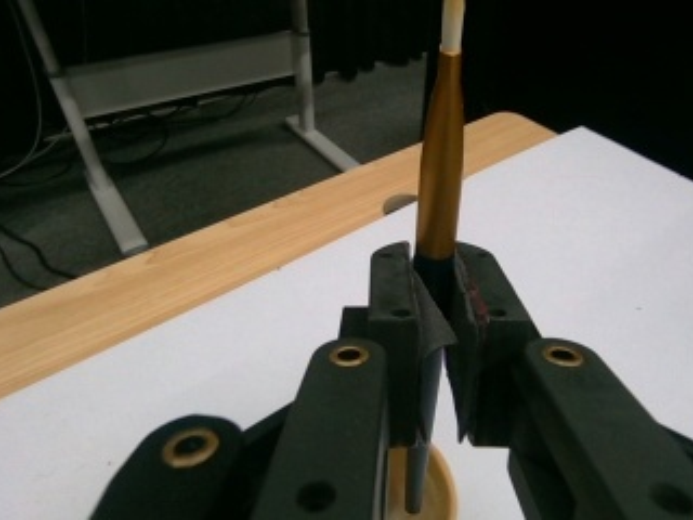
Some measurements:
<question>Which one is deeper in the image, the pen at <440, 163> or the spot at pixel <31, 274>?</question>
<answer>the spot at pixel <31, 274></answer>
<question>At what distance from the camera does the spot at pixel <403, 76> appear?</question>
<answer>224.0 centimeters</answer>
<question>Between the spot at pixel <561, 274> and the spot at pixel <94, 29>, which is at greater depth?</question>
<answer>the spot at pixel <94, 29></answer>
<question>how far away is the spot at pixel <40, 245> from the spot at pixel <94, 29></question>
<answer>61.8 centimeters</answer>
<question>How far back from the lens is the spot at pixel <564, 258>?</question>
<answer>36.0 centimeters</answer>
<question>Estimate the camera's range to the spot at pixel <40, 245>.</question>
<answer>139.1 centimeters</answer>
